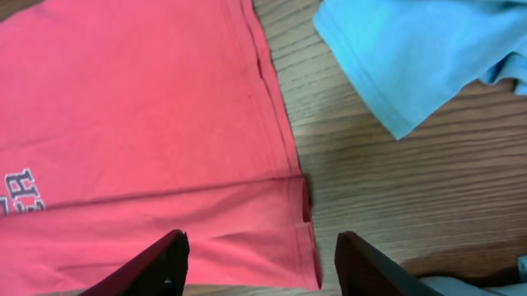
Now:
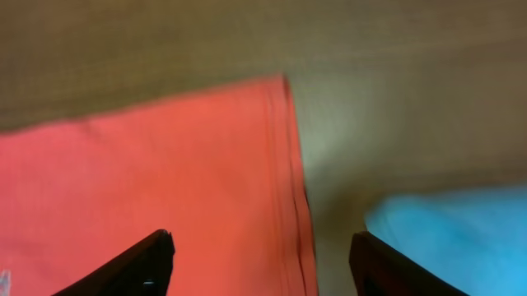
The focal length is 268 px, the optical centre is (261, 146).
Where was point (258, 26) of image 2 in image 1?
out of view
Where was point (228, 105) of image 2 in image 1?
out of view
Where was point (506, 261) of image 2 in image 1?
[434, 13]
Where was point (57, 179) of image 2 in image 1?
[36, 70]
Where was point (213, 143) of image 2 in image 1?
out of view
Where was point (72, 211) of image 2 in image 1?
[60, 95]
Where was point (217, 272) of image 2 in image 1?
[196, 107]
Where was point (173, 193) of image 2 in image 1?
[141, 49]
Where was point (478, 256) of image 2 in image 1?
[411, 17]
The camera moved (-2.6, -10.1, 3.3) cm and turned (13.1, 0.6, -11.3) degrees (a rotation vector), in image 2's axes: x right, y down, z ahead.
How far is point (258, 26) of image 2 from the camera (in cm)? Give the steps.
Match in image 1: out of view, so can't triangulate
Depth by eye ~ 24.0 cm
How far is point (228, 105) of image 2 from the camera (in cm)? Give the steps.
Match in image 1: out of view, so can't triangulate
Depth by eye ~ 24.2 cm
